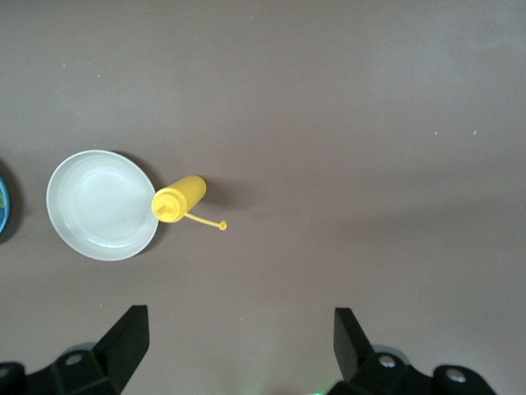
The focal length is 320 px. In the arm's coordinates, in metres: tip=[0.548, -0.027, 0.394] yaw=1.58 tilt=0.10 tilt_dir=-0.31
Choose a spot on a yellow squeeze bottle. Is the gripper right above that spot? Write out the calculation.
Yellow squeeze bottle: at (173, 202)
Where the gripper would land: (263, 185)
Error right in the image ~ -0.115 m
Error up in the image ~ 0.002 m
Image right, in the arm's axes = (cos(yaw), sin(yaw)) = (cos(1.58), sin(1.58)) = (-0.009, 1.000)
Image up, in the arm's axes = (-sin(yaw), cos(yaw)) = (-1.000, -0.009)
Move = error right * image right + error up * image up = -0.115 * (-0.009, 1.000) + 0.002 * (-1.000, -0.009) = (-0.001, -0.115) m
Target = tip + move = (0.548, -0.027) + (-0.001, -0.115) = (0.547, -0.142) m
Distance to move = sqrt((-0.001)**2 + (-0.115)**2) = 0.115 m
Lined up (within 0.02 m)? 0.115 >= 0.02, so no
